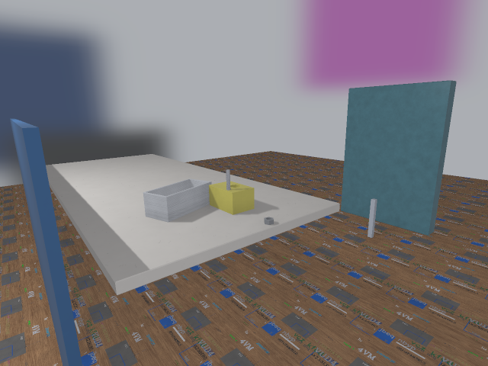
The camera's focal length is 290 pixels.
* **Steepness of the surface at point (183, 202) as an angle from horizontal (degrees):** 90°
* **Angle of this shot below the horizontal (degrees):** 14°
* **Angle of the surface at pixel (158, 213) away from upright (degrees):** 0°
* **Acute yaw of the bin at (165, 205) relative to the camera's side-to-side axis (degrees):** 58°
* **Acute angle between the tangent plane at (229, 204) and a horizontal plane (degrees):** 90°
